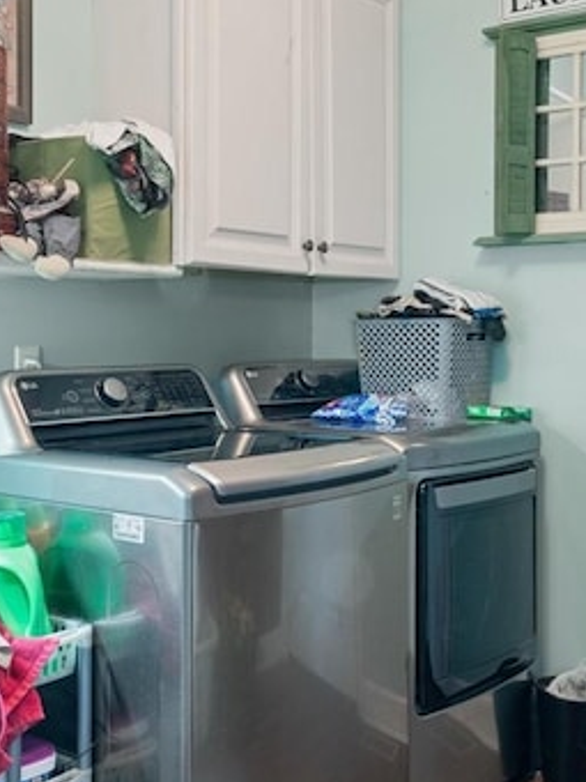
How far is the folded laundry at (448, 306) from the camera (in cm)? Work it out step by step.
Opposite edges: (378, 304), (506, 333)
Real size ~ 36.6 cm
Apparent size = sqrt((506 - 378)**2 + (333 - 304)**2) = 131 px
Focal length ~ 1090 px
Depth = focal length * real size / apparent size = 1090 * 36.6 / 131 = 304.5 cm
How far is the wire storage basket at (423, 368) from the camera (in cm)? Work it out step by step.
Opposite edges: (358, 368), (492, 368)
Real size ~ 36.5 cm
Apparent size = 492 - 358 = 134 px
Depth = focal length * real size / apparent size = 1090 * 36.5 / 134 = 296.9 cm
